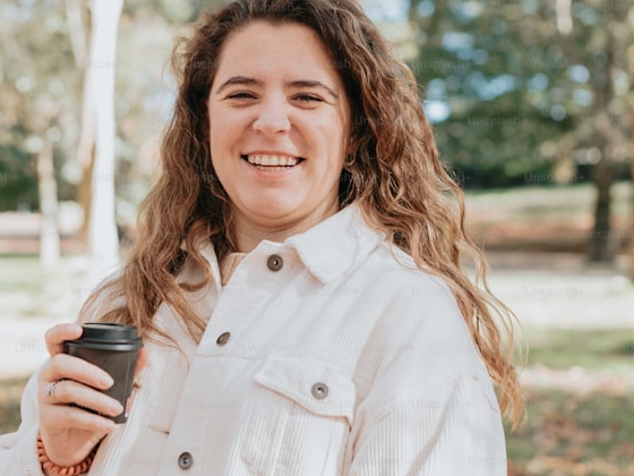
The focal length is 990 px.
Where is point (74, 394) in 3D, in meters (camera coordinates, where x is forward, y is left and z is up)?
(1.81, 0.45, -0.29)

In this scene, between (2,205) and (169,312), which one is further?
(2,205)

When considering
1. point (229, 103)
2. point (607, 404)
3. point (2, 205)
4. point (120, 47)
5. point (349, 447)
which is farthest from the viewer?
point (2, 205)

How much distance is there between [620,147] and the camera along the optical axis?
24.1 m

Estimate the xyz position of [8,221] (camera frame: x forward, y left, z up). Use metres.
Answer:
(43.51, 13.79, 0.73)

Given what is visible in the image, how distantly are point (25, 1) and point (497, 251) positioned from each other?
16174 millimetres

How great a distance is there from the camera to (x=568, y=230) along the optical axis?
3124 cm

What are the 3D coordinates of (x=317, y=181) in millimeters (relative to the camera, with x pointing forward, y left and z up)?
(2173, -1, 124)

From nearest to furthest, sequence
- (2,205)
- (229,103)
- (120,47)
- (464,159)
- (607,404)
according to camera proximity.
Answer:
(229,103), (607,404), (120,47), (464,159), (2,205)

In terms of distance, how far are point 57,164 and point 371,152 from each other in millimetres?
29022

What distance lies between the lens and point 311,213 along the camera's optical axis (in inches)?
87.7

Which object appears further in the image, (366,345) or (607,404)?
(607,404)

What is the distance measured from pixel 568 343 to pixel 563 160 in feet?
51.4

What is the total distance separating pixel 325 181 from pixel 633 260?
17121mm

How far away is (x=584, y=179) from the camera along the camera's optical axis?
1340 inches

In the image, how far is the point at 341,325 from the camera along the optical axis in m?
1.90

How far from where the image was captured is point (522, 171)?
29631 mm

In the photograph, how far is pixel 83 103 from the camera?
13.8 metres

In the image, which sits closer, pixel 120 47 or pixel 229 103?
pixel 229 103

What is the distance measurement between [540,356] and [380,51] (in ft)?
31.7

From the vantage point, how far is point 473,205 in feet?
101

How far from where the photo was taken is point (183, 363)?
204 centimetres

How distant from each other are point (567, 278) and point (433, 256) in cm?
2029
